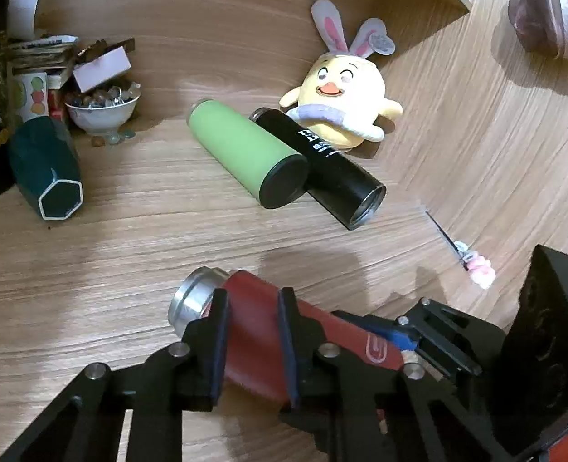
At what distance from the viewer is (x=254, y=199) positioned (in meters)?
0.30

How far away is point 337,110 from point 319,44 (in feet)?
0.60

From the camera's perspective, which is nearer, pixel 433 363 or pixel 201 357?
pixel 201 357

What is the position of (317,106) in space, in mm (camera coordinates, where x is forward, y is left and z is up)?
(402, -56, 193)

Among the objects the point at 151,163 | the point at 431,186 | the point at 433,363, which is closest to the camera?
the point at 433,363

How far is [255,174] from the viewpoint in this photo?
10.50 inches

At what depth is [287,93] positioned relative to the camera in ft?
1.62

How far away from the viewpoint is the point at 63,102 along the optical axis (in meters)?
0.23

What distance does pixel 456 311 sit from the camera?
0.536 ft

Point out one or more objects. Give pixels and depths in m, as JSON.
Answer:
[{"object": "wooden table", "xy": [73, 277], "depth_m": 0.160}, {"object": "yellow plush chick", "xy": [341, 97], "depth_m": 0.405}, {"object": "red cup", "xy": [255, 333], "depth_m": 0.122}, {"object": "black cup", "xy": [327, 164], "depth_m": 0.304}, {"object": "dark green hexagonal cup", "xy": [46, 169], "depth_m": 0.157}]

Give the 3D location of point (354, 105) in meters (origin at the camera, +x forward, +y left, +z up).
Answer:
(0.405, -0.117, 0.199)

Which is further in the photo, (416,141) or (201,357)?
(416,141)

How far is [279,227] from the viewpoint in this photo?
28.2 cm

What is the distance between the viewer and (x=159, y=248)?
0.21 meters

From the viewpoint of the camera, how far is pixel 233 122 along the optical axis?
0.979 feet

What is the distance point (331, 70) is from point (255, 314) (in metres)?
0.43

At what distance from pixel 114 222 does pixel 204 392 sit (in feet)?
0.66
